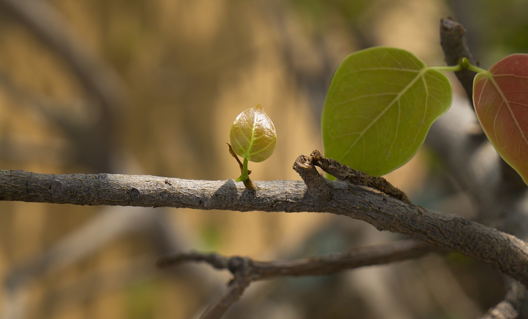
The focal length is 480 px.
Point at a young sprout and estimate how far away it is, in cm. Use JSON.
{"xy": [253, 138], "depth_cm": 22.6}
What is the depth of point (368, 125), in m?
0.265
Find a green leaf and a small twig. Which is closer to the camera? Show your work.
Green leaf: pixel (381, 109), depth: about 26.4 cm
Small twig: pixel (356, 176), depth: about 23.4 cm
Depths: 23.4 < 26.4
Closer: small twig
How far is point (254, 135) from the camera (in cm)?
22.6
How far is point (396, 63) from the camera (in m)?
0.259
